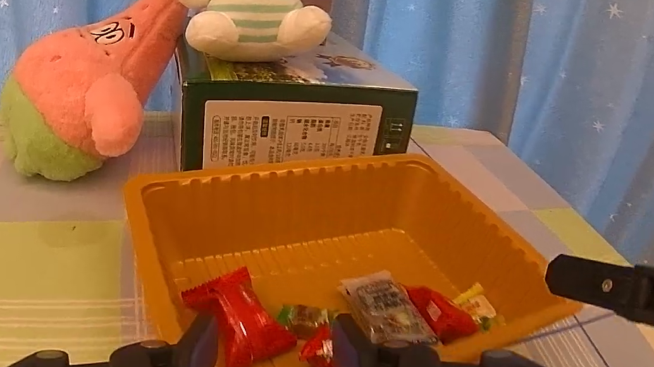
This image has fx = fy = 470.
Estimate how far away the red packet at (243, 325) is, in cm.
30.7
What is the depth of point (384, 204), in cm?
42.3
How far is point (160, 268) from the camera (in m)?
0.26
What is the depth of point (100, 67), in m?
0.41
